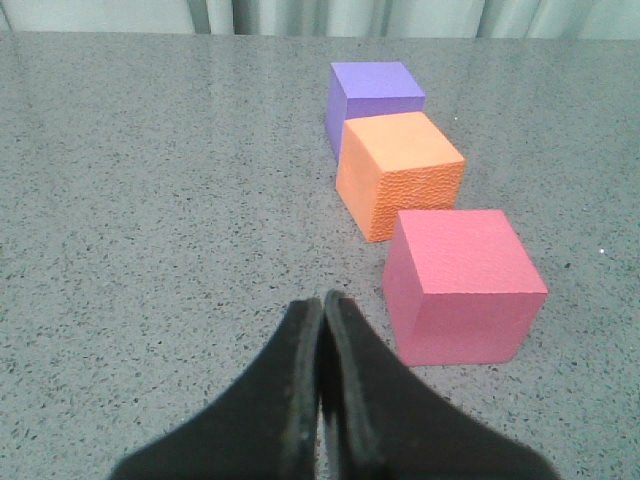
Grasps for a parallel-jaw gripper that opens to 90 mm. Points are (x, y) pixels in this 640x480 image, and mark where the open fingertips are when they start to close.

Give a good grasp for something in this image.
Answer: [[372, 259], [534, 334]]

